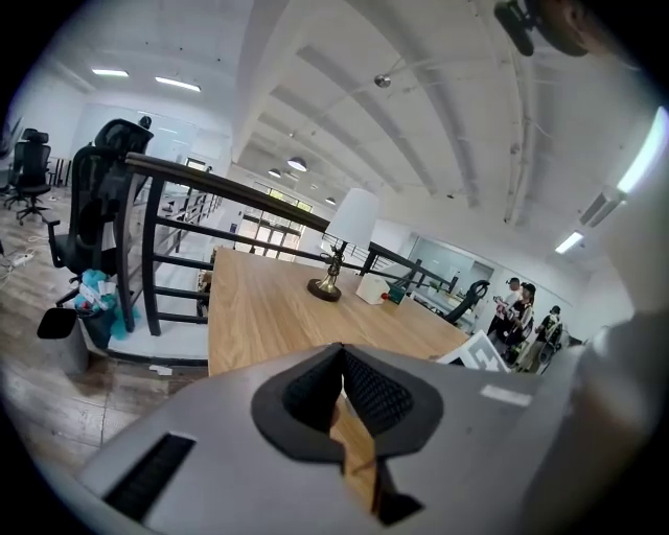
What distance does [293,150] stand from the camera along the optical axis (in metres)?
4.79

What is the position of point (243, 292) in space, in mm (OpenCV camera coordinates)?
(-239, 65, 368)

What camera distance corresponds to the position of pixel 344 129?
3354 millimetres

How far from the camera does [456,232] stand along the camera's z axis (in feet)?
13.76

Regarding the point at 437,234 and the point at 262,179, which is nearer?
the point at 437,234

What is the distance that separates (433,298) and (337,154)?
509.5 cm

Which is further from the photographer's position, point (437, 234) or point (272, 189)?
point (272, 189)

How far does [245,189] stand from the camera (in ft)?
1.94

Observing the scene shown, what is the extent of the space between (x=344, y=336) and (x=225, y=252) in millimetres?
524

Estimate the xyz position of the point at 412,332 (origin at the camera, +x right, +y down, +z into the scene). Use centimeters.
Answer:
(29.3, 25.6, 54.9)

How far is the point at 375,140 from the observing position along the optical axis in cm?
336.2

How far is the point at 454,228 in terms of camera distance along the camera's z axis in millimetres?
4227

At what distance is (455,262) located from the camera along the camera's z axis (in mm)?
4816

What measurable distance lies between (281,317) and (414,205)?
5.88 m

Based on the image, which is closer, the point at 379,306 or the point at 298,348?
the point at 298,348

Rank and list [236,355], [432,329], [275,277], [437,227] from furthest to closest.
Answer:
[437,227]
[432,329]
[275,277]
[236,355]

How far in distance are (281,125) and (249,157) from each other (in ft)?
6.64

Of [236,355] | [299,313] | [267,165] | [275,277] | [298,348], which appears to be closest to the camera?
[236,355]

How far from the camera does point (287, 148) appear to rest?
15.448 ft

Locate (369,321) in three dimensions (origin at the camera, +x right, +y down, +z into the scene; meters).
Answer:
(0.112, 0.185, 0.512)

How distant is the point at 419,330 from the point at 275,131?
6.09m

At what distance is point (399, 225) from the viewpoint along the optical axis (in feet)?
17.58

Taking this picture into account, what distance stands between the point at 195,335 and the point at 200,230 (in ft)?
2.23
